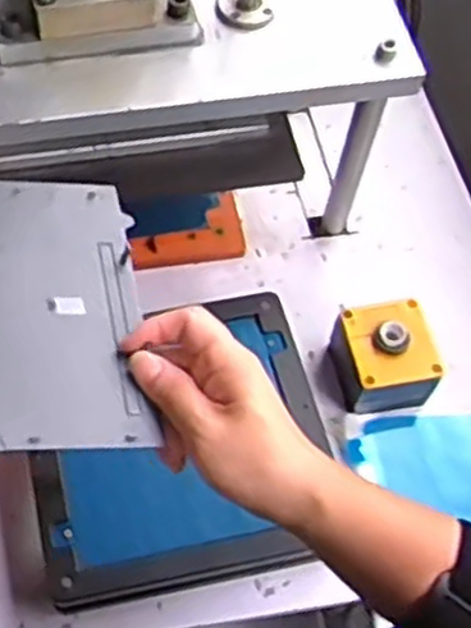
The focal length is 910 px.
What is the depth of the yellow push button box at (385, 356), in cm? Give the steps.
Opposite edges: (329, 356), (441, 357)
Actual span ≈ 10.0 cm
Span in pixels = sqrt((441 - 329)^2 + (357 - 356)^2) = 112 px
Distance from the camera = focal length * actual span / span in pixels = 910 * 10.0 / 112 = 81.2 cm
